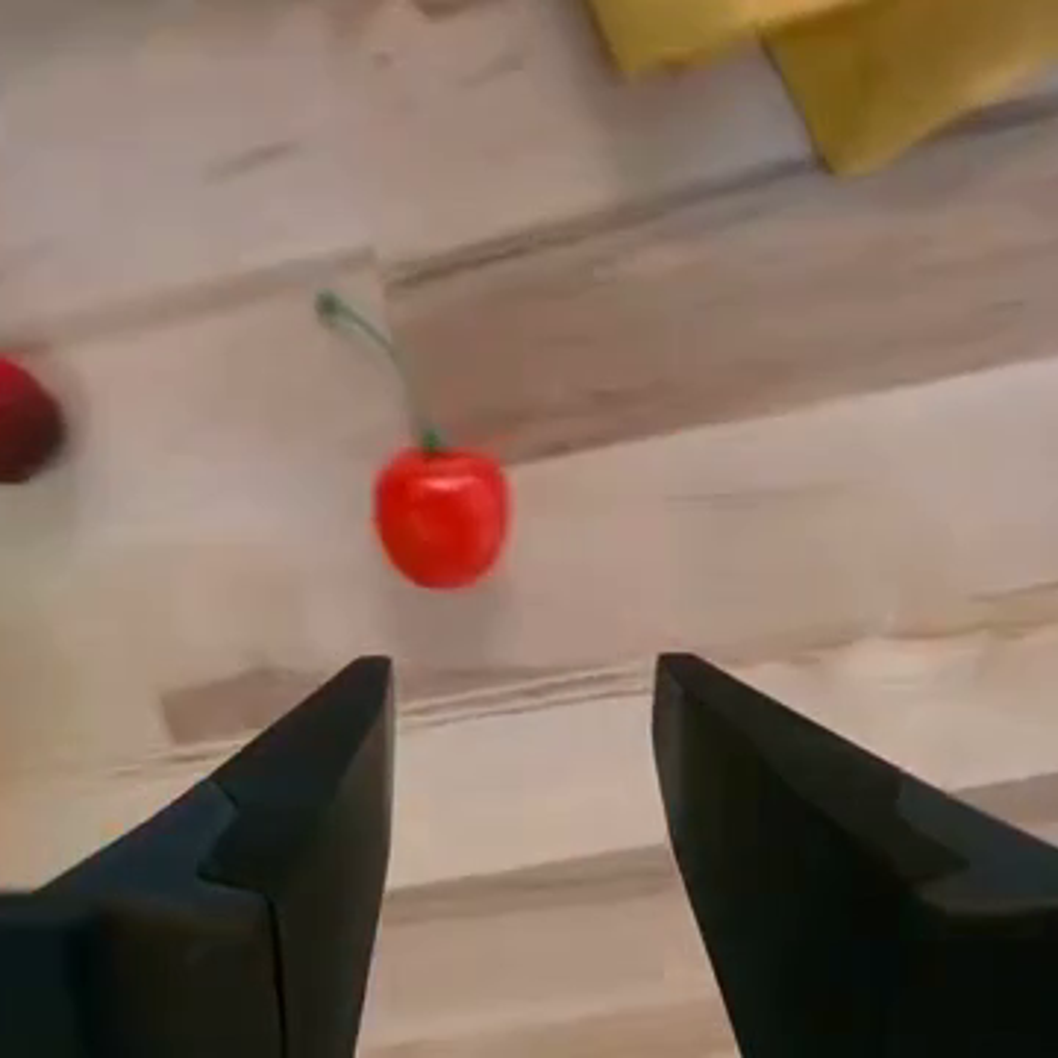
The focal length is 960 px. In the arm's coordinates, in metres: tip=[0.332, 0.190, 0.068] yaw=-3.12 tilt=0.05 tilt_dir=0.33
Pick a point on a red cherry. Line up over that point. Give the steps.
Red cherry: pixel (439, 486)
Spot straight below the gripper: (525, 487)
Error right in the image ≈ -0.015 m
Error up in the image ≈ 0.005 m
Image right, in the arm's axes = (cos(yaw), sin(yaw)) = (cos(-3.12), sin(-3.12)) = (-1.000, -0.022)
Image up, in the arm's axes = (-sin(yaw), cos(yaw)) = (0.022, -1.000)
Move = error right × image right + error up × image up = -0.015 × (-1.000, -0.022) + 0.005 × (0.022, -1.000) = (0.015, -0.005) m
Goal = tip + move = (0.332, 0.190) + (0.015, -0.005) = (0.347, 0.185) m
Distance to move = √(0.015² + (-0.005)²) = 0.016 m
Lined up already (within 0.02 m)? 0.016 < 0.02, so yes
